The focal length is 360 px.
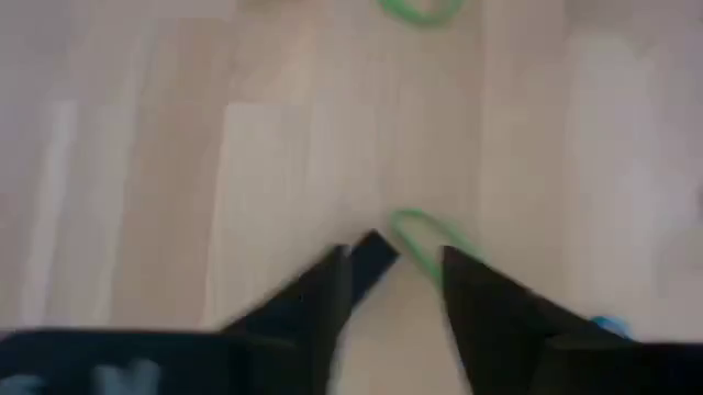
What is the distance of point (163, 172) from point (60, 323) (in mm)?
91

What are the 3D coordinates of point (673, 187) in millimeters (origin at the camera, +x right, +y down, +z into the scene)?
(172, -8, 189)

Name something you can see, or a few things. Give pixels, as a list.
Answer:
- small black band [374, 255]
- green band [423, 233]

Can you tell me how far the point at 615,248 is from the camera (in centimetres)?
18.5

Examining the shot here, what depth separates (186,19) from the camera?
0.197m

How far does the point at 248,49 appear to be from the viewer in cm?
19.5

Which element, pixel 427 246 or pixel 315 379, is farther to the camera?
pixel 427 246

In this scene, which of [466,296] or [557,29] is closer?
[466,296]

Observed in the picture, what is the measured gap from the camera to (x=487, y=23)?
198 mm

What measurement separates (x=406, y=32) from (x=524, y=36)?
0.066 metres

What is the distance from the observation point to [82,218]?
7.27 inches

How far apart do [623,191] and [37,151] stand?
31.4 cm

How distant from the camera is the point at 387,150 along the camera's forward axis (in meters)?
0.190

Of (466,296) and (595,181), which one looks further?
(595,181)

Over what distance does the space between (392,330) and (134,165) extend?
161mm

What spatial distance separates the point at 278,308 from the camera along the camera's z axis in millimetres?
67

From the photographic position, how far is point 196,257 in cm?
18.3

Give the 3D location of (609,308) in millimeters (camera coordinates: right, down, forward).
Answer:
(131, 56, 182)
